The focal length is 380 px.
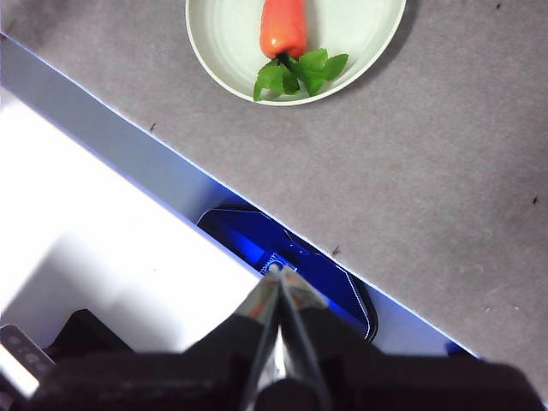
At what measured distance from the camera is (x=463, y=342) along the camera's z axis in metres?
0.32

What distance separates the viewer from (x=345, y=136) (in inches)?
13.84

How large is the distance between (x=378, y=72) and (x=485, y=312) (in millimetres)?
223

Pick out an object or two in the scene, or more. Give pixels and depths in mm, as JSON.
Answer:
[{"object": "green plate", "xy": [231, 52], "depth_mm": 374}]

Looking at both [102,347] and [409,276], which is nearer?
[409,276]

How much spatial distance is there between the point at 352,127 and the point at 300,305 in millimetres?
273

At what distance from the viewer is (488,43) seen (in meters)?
0.33

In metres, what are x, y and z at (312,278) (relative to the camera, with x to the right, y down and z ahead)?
(0.084, 0.194, 1.004)

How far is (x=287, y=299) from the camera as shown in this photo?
0.11 metres

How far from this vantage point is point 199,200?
1.16 metres

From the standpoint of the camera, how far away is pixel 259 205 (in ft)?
1.19

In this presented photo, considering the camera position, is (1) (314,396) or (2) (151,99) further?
(2) (151,99)

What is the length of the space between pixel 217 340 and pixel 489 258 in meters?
0.30

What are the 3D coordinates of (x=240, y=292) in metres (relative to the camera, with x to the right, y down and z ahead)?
(-0.038, 0.082, 0.359)

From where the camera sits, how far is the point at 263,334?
89 mm

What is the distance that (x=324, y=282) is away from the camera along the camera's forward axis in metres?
1.00

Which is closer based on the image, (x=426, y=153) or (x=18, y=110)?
(x=426, y=153)

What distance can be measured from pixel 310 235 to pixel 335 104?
0.401ft
